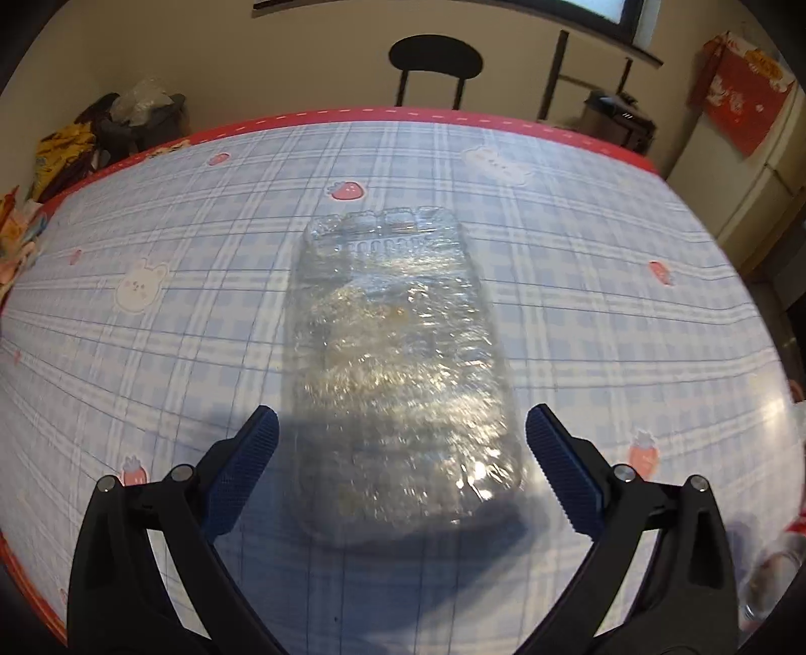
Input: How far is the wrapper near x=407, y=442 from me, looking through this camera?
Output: 13.5 cm
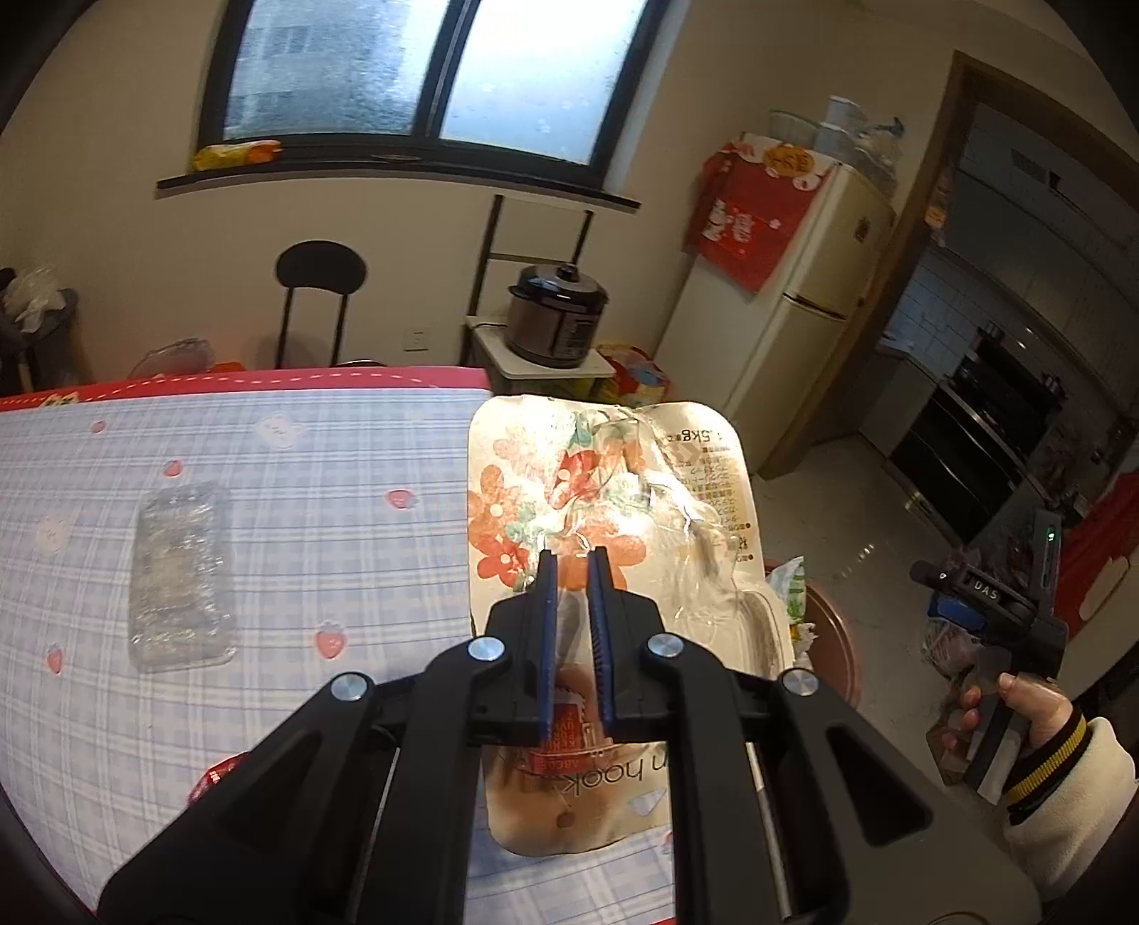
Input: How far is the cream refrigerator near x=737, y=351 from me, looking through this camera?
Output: 144.0 cm
